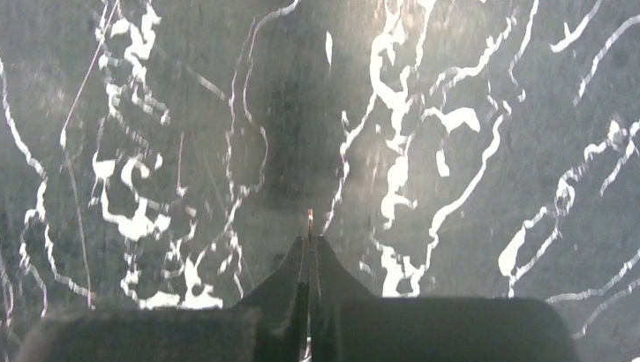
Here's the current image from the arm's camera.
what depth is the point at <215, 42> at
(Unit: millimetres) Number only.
145

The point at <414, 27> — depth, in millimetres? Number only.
145

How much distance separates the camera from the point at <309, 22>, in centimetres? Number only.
14.3

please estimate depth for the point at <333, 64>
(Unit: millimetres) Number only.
150

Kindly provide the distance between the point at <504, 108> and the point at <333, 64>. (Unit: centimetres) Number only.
7.3

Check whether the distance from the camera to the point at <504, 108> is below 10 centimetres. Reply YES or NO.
NO

